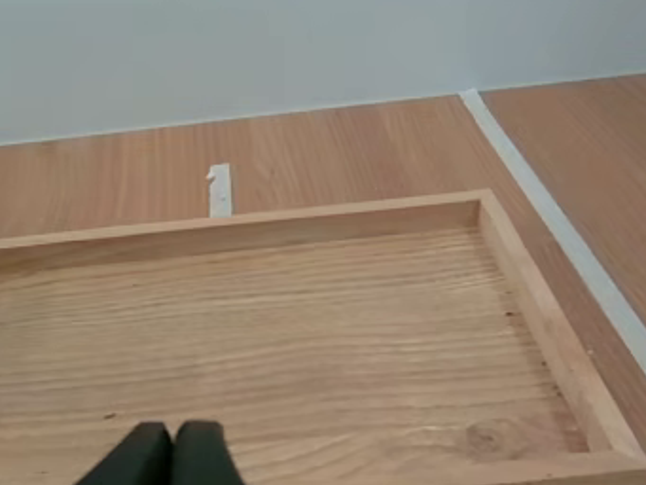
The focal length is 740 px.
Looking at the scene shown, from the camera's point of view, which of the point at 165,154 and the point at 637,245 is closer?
the point at 637,245

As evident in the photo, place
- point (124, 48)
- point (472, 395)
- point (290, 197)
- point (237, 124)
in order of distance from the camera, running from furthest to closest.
point (237, 124) > point (124, 48) > point (290, 197) > point (472, 395)

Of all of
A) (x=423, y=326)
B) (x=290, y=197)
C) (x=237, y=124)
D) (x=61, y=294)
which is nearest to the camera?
(x=423, y=326)

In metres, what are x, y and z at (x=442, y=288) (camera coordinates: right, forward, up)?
(0.050, 0.320, -0.020)

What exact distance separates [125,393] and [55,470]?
40mm

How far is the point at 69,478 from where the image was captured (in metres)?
0.245

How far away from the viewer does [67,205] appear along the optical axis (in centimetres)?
40.4

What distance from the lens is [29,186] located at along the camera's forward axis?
0.424 m

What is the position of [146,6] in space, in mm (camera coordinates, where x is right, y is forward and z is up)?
(-105, 430, 140)

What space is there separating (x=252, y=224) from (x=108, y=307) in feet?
0.249

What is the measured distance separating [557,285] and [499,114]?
166 mm

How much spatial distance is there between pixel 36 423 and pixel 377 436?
12.6 centimetres

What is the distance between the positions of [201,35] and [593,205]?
24.4cm

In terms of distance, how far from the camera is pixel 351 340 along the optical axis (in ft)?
0.973

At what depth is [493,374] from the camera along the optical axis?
10.98 inches

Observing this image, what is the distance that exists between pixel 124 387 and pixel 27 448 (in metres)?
0.042

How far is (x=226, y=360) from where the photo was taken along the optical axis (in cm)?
28.9

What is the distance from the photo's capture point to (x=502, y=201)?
387 mm

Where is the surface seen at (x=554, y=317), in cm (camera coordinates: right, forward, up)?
(8.6, 28.2, -2.8)

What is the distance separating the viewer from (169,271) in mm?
336

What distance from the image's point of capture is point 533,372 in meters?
0.279

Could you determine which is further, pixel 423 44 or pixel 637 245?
pixel 423 44

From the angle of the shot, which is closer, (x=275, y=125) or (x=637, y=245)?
(x=637, y=245)
